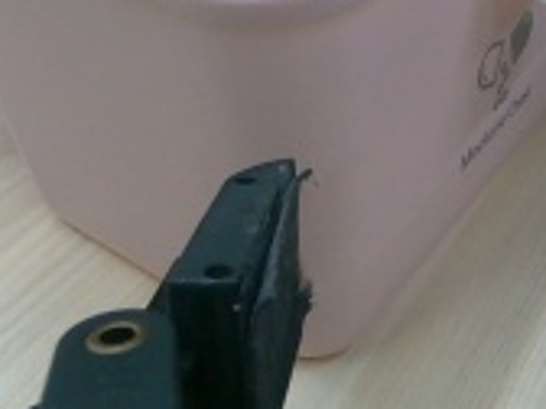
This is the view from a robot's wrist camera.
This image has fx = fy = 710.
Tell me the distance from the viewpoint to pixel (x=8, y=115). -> Approximately 25.2 centimetres.
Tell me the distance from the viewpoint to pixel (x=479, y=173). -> Approximately 25.2 centimetres.
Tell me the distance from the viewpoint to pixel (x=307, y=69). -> Approximately 14.8 centimetres.
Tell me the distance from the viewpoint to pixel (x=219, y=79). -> Approximately 15.4 centimetres.
